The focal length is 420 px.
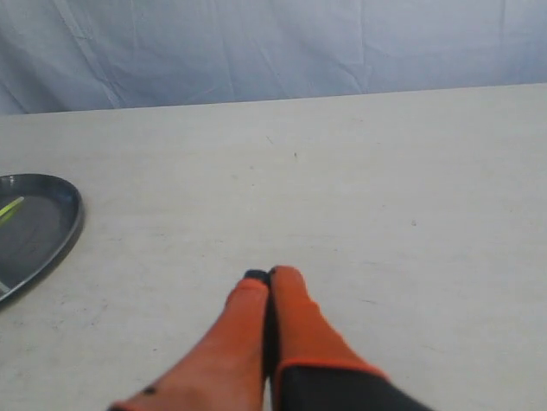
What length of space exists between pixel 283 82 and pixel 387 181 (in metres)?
0.39

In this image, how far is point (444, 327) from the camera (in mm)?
306

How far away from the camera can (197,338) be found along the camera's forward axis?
0.33 m

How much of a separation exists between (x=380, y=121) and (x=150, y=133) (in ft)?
1.08

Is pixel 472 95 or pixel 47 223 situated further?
pixel 472 95

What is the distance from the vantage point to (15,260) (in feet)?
1.40

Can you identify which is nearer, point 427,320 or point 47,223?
point 427,320

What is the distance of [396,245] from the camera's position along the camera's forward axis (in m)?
0.38

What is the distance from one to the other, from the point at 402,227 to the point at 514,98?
0.30 m

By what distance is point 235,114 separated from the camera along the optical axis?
0.64 metres

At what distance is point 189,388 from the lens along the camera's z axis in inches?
2.57

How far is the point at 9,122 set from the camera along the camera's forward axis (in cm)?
73.3

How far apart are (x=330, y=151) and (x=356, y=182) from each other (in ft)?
0.24

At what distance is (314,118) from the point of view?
593mm

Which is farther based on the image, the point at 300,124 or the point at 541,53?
the point at 541,53

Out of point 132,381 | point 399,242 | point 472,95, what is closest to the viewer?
point 132,381

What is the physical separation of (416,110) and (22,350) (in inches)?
20.03

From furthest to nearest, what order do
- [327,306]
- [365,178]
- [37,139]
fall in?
[37,139], [365,178], [327,306]

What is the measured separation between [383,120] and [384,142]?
0.188 ft

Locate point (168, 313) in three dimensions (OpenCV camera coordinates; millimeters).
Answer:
(-85, 87, 350)

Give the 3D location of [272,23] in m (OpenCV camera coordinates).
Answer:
(-0.001, -0.301, 0.696)

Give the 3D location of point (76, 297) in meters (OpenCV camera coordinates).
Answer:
(-0.172, 0.080, 0.379)

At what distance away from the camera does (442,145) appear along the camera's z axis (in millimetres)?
489
